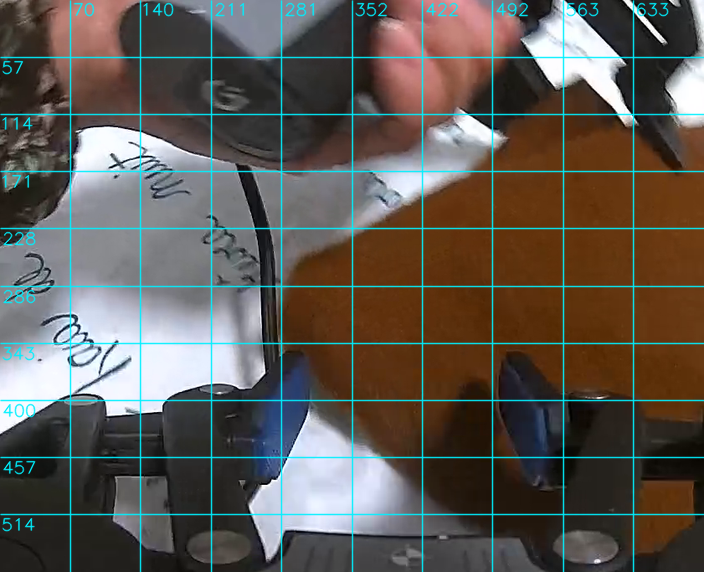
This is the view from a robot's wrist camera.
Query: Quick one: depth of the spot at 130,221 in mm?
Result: The depth is 243 millimeters.
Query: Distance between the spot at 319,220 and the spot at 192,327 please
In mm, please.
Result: I'd say 68 millimeters.
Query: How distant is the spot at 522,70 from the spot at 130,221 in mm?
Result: Straight line: 174 millimeters.
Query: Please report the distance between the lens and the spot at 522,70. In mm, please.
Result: 242 millimeters or so.
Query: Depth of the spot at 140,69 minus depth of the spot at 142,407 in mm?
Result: Approximately -71 millimeters.
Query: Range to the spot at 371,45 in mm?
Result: Depth: 123 millimeters.
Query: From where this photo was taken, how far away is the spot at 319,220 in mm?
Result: Roughly 245 millimeters from the viewpoint.
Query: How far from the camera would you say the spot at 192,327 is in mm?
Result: Roughly 208 millimeters from the viewpoint.
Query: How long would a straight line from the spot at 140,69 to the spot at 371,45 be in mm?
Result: The distance is about 48 millimeters.
